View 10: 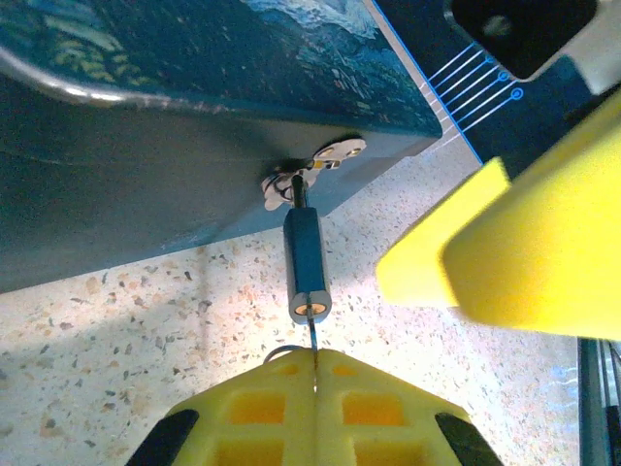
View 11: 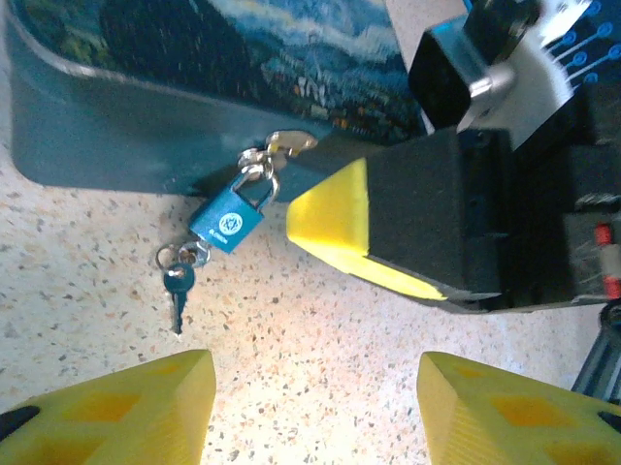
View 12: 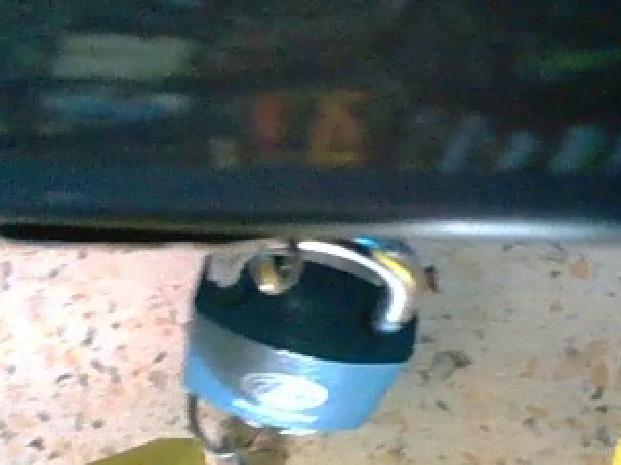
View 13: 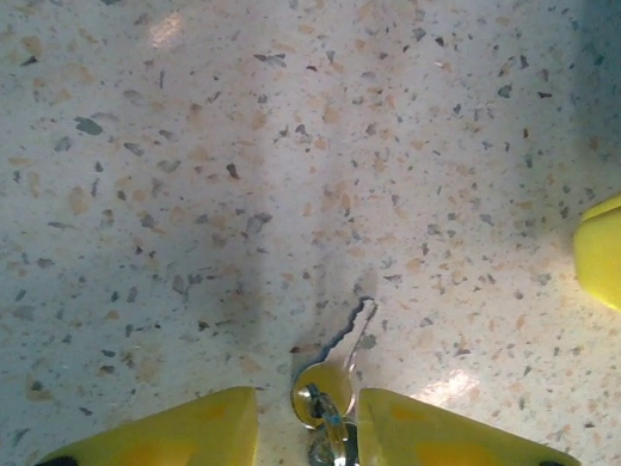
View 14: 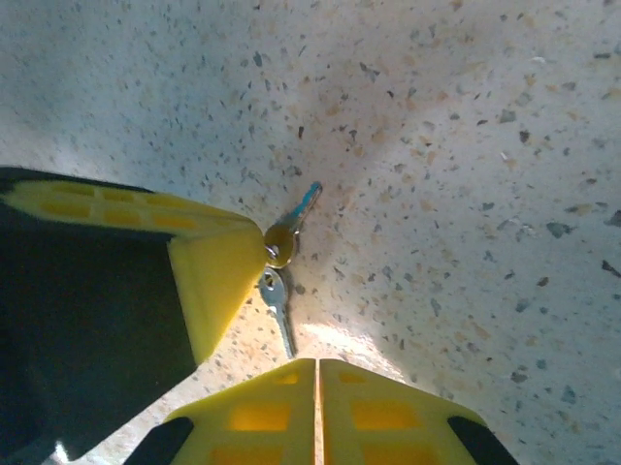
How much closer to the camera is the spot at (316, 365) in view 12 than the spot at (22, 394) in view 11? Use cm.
3.3
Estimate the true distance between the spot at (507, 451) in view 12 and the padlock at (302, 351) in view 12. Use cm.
3.8
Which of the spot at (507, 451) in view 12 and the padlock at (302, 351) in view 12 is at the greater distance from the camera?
spot at (507, 451) in view 12
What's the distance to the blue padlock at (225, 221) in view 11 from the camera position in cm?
15.9
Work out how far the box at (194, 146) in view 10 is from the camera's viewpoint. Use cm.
7.1
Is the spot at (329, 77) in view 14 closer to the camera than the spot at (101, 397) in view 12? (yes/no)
yes
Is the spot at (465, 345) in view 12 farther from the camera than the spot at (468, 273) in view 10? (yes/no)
yes
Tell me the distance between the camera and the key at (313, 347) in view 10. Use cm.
9.2
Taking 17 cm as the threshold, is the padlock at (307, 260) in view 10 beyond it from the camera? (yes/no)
no
